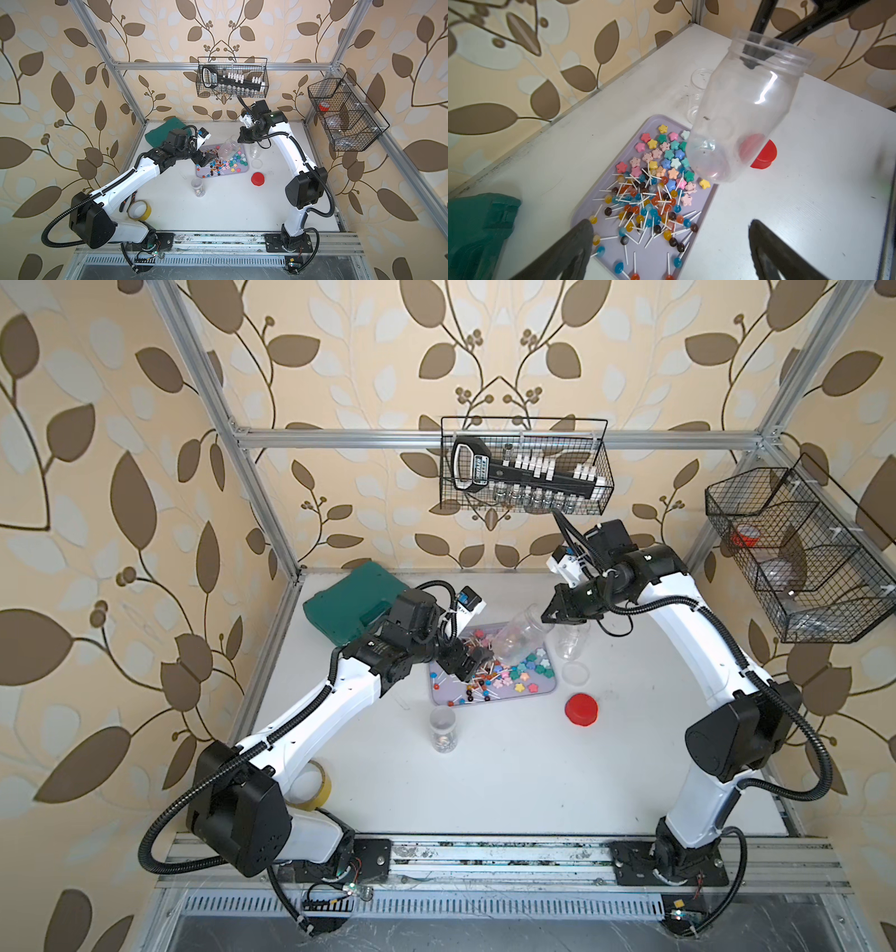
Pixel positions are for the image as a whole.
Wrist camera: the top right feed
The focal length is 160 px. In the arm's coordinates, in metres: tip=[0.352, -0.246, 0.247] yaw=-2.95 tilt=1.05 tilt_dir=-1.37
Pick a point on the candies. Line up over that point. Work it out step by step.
Candies: pixel (653, 189)
Where the gripper would land: (672, 241)
Gap right in the image ≈ -0.039 m
Gap up in the image ≈ 0.088 m
Image right, in the arm's axes = (cos(yaw), sin(yaw)) = (cos(-2.95), sin(-2.95)) = (-0.982, -0.190)
Image up, in the arm's axes = (-sin(yaw), cos(yaw)) = (0.190, -0.982)
Move = gap right × image right + gap up × image up = -0.039 × (-0.982, -0.190) + 0.088 × (0.190, -0.982) = (0.055, -0.079) m
New position = tip + move = (0.352, -0.246) + (0.055, -0.079) = (0.407, -0.325) m
Distance to move = √(0.055² + (-0.079)²) = 0.096 m
Lined up to begin with (within 0.02 m)? 0.096 ≥ 0.02, so no
